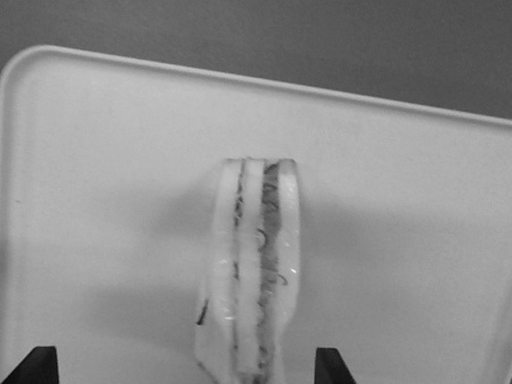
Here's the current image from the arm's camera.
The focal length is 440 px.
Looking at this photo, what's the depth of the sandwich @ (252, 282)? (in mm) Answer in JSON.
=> {"answer_mm": 271}
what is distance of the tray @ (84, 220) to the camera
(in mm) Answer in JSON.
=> {"answer_mm": 291}
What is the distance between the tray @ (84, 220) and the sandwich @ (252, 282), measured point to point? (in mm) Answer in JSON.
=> {"answer_mm": 123}
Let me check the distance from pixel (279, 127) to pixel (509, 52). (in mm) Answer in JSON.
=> {"answer_mm": 152}
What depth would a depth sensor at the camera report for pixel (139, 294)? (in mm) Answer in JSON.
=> {"answer_mm": 303}
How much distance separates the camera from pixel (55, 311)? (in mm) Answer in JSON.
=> {"answer_mm": 301}
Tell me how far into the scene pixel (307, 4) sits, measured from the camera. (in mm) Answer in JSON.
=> {"answer_mm": 280}
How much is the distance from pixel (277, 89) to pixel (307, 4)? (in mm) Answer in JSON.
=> {"answer_mm": 54}
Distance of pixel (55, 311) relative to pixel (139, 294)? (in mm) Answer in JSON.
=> {"answer_mm": 63}
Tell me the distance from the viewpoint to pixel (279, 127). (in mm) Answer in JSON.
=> {"answer_mm": 290}
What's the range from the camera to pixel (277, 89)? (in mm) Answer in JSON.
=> {"answer_mm": 286}
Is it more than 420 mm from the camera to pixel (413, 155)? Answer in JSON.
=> {"answer": false}
